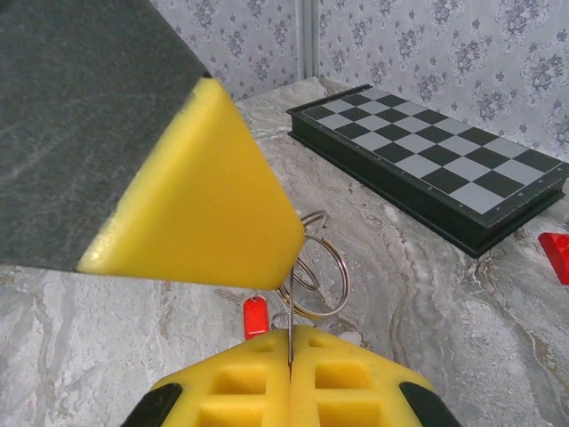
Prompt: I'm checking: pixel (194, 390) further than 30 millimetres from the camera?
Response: Yes.

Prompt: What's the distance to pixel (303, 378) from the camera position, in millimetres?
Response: 66 millimetres.

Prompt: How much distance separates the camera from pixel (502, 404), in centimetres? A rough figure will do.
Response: 25 centimetres.

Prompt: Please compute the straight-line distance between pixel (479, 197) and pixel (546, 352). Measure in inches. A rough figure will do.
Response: 6 inches.

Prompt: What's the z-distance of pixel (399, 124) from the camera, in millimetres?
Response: 507 millimetres.

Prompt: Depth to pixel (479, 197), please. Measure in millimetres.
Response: 370 millimetres.

